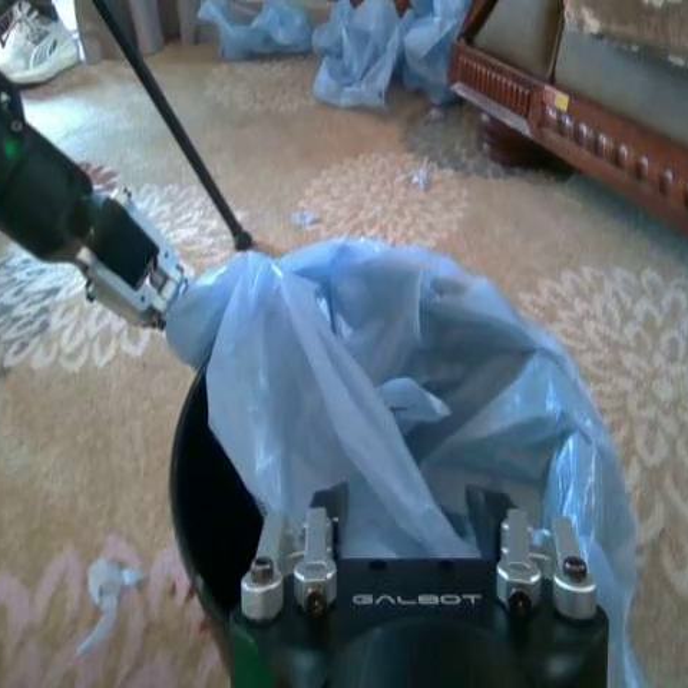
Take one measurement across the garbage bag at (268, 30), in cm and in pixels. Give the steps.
Real span ≈ 28.1 cm
Edge pixels: (218, 30), (311, 30)
Span in the image = 311 − 218 = 93 px
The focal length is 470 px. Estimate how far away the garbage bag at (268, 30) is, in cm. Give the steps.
Distance = focal length × real span ÷ span in the image = 470 × 28.1 ÷ 93 = 142.0 cm
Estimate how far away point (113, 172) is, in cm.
101.9
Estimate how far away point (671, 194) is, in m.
0.676
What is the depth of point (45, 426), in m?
0.591
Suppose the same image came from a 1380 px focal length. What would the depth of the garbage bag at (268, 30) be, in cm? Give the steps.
Distance = focal length × real span ÷ span in the image = 1380 × 28.1 ÷ 93 = 417.0 cm
